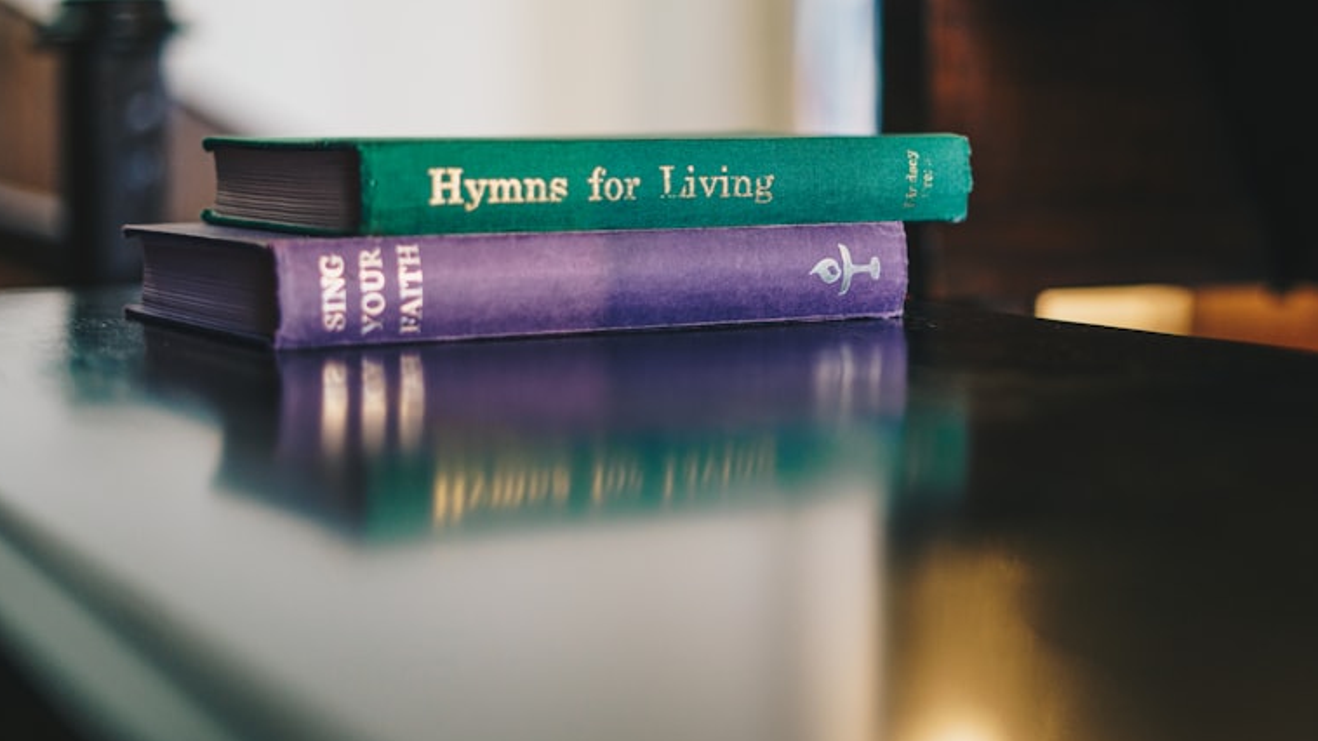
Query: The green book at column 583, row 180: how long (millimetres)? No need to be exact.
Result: Best guess, 239 mm.
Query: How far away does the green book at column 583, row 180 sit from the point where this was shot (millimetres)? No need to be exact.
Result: Approximately 871 mm.
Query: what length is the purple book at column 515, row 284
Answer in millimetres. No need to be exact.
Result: around 239 mm
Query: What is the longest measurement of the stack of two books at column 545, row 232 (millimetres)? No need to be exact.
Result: It measures roughly 258 mm.
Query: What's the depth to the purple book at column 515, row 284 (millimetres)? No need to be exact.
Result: Looks like 863 mm.
